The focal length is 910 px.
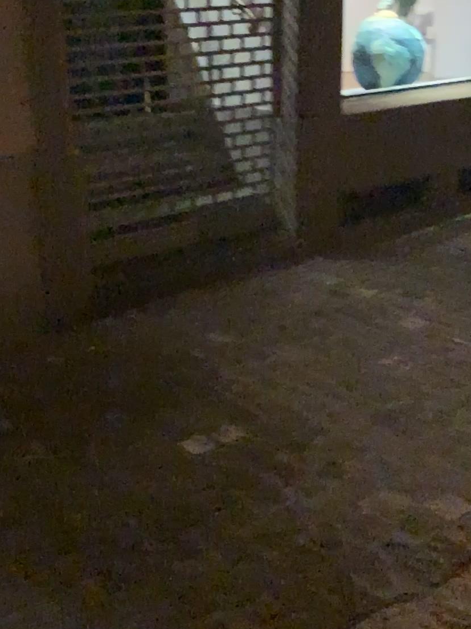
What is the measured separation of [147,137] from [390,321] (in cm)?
131

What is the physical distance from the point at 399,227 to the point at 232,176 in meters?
0.96

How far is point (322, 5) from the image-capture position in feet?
13.4

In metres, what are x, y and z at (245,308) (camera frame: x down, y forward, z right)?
(-0.02, 3.77, 0.04)

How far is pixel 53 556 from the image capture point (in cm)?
230

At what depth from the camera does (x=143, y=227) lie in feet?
13.2

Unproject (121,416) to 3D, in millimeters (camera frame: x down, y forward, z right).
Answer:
(331, 2961, -373)

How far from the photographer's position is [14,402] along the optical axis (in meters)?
3.07

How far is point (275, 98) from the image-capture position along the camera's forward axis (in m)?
4.21

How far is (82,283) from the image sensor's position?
369 centimetres

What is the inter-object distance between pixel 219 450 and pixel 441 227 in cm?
239

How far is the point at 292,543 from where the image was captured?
2.33 m

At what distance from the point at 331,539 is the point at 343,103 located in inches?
106

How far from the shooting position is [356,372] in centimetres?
319

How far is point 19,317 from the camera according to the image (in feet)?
11.6

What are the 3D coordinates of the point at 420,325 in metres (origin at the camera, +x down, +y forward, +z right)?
(0.04, 3.54, 0.71)
